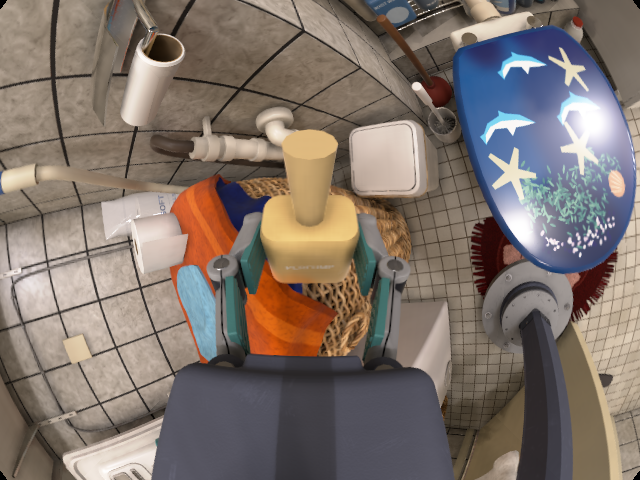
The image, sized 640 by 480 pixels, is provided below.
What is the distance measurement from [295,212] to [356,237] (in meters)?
0.033

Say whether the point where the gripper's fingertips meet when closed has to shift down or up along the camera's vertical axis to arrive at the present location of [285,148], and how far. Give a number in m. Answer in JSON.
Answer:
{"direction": "up", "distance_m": 0.036}

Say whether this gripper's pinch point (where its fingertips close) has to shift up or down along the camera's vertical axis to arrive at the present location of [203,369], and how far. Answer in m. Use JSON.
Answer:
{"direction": "down", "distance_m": 0.032}

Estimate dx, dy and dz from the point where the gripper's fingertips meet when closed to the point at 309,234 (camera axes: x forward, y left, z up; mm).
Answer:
(-19, -1, 4)

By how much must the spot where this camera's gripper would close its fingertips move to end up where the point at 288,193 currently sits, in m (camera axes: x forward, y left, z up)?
(0.318, 0.055, 0.091)

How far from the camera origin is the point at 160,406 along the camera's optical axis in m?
0.529

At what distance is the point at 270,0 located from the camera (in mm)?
188

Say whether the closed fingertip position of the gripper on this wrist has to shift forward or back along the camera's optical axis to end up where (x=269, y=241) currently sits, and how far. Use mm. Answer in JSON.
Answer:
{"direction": "back", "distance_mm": 20}

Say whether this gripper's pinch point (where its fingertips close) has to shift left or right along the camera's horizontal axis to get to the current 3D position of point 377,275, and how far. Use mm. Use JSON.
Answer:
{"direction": "right", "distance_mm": 32}

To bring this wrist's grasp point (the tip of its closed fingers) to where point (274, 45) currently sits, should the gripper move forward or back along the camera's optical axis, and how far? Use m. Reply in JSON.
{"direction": "forward", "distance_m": 0.111}

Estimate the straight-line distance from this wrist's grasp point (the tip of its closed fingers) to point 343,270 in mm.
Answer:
28

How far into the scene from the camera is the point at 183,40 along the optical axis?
0.589 feet

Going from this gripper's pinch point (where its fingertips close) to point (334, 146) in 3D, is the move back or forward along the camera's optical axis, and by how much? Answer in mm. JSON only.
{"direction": "back", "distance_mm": 50}

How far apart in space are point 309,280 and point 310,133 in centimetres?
9.3

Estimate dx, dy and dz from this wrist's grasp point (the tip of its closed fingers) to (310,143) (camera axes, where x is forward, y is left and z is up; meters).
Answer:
(-0.049, -0.002, 0.038)

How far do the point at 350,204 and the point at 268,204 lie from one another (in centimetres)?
4.5

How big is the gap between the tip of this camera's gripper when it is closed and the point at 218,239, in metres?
0.239

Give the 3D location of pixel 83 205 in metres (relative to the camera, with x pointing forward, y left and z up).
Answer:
(0.469, 0.732, 0.107)

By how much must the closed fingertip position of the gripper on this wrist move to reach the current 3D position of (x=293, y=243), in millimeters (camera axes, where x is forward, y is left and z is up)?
(-20, 7, -1)

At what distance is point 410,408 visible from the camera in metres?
0.042
